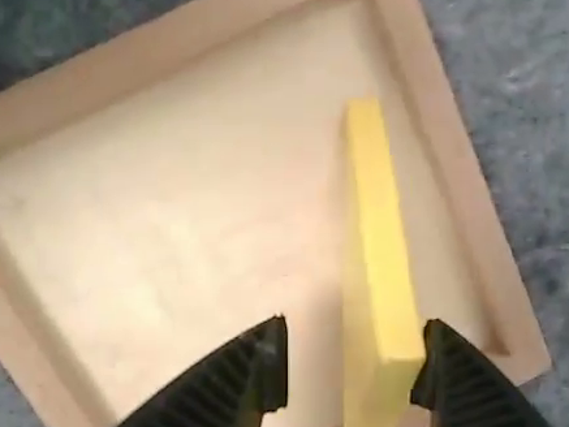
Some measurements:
Measured from the camera, the surface at <438, 206> is 0.150 meters away.
The photo places the surface at <481, 20> at a depth of 0.148 meters.
Along the camera's viewing axis, the surface at <262, 42> is 0.143 meters out.
The surface at <225, 227> sits 0.152 meters from the camera.
The surface at <391, 102> has a depth from the camera of 0.148 meters.
From the lens, the surface at <163, 72> is about 0.141 meters away.
The estimated distance from the surface at <438, 206> to the surface at <225, 227> is 0.055 meters.
